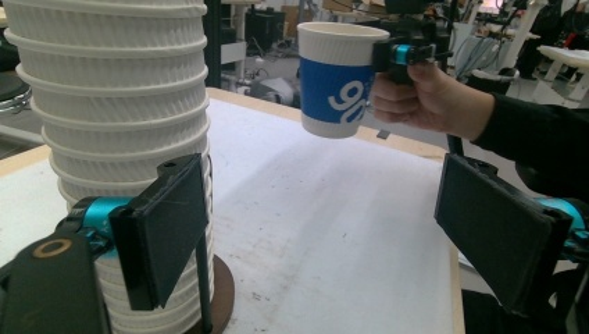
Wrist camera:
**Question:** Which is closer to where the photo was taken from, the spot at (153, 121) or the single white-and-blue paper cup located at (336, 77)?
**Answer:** The closer one is the spot at (153, 121).

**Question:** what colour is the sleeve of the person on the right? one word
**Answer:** Black

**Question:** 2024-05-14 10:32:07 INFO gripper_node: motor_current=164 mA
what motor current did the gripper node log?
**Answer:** 164 mA

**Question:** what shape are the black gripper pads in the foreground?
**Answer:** flat and rectangular

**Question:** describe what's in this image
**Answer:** A gripper's black jaws face a white-topped table with a tall stack of ribbed cups on the left, while a person's hand is near a paper cup held up by another gripper in a cluttered workspace.

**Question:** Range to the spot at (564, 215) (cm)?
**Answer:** 6.3 cm, roughly.

